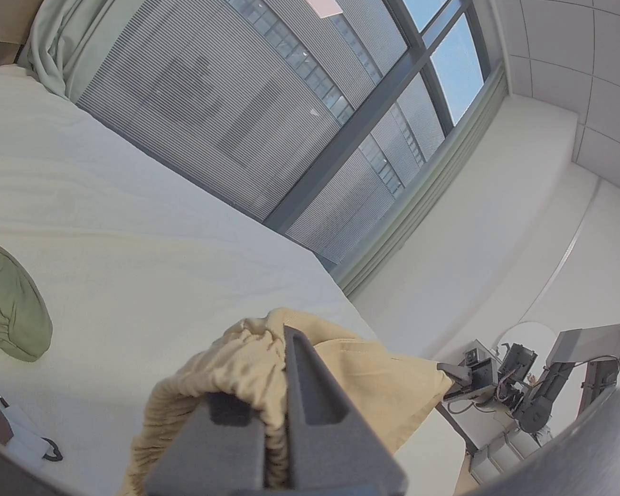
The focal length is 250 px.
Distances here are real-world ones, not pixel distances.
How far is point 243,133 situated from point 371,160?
3.038ft

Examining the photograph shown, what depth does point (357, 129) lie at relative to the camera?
1.433 m

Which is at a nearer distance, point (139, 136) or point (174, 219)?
point (174, 219)

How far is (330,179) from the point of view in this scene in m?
1.505

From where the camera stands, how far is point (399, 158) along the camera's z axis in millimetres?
1823

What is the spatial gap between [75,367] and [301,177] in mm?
1498

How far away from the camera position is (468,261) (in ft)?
6.460

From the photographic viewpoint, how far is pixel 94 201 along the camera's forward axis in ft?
1.330

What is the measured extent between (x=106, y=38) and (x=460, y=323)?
9.370ft

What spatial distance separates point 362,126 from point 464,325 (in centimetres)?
188.0

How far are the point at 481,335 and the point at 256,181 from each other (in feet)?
7.650

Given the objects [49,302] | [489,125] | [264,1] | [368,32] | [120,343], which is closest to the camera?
[49,302]

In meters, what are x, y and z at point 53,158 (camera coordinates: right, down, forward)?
(-0.580, -0.179, 0.350)

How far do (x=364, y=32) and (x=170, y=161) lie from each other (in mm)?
1387

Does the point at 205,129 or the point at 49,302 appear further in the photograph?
the point at 205,129

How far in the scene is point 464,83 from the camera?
1769 mm

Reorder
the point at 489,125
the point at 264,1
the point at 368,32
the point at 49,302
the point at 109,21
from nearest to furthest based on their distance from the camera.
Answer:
the point at 49,302
the point at 109,21
the point at 264,1
the point at 368,32
the point at 489,125

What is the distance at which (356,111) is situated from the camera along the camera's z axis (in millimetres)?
1462

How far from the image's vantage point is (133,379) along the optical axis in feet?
0.846

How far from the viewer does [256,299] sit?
68.1 cm

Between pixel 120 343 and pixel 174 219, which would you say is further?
pixel 174 219

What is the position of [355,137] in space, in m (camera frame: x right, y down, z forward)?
(0.297, -0.672, 1.431)

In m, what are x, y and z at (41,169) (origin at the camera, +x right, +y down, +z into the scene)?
(-0.544, -0.136, 0.303)
